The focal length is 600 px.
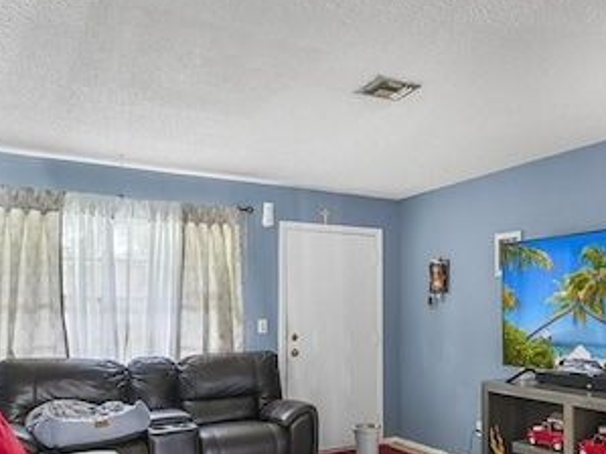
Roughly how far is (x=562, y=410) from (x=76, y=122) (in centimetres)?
333

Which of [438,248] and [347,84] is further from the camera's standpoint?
[438,248]

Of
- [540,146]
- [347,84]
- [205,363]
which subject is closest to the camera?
[347,84]

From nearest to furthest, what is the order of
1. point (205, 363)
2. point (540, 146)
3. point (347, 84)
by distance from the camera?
point (347, 84) < point (540, 146) < point (205, 363)

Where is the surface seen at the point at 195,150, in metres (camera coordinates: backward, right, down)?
(-4.43, -0.68, -0.49)

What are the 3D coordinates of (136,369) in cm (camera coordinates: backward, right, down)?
(-453, -115, 104)

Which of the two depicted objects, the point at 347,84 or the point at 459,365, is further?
the point at 459,365

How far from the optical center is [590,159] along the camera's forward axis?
372 cm

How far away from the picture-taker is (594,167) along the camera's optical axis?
3.68 meters

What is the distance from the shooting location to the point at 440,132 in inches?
146

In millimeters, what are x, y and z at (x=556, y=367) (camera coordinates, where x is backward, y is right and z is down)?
(-3485, 1581, 876)

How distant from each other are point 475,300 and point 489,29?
9.18 feet

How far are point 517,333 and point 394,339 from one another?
194 cm

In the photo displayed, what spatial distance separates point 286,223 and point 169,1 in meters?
3.17

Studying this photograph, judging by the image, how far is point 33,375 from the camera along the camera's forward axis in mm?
4231

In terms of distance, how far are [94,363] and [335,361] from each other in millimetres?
1991

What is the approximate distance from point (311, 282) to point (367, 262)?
0.61 meters

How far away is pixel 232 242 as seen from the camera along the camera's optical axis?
16.9ft

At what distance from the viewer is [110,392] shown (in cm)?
433

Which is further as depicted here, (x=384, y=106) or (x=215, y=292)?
(x=215, y=292)

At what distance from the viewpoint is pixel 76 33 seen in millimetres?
2679

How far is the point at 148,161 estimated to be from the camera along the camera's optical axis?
15.7 feet

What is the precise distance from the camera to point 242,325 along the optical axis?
510 centimetres
